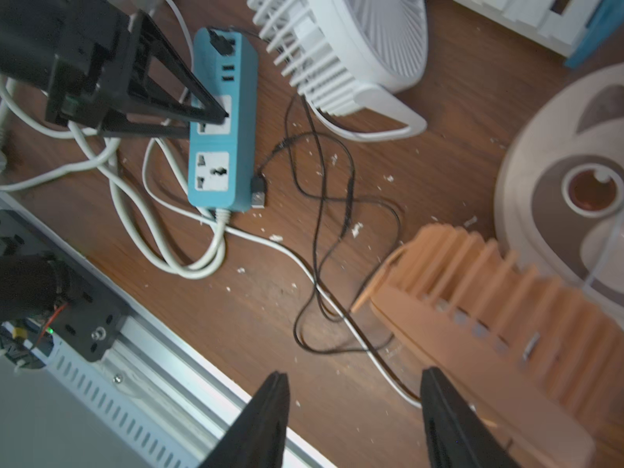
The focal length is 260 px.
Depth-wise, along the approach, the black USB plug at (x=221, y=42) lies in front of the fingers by 225 mm.
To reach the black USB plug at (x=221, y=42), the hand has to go left.
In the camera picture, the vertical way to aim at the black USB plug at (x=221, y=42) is up.
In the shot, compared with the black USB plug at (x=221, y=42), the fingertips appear lower.
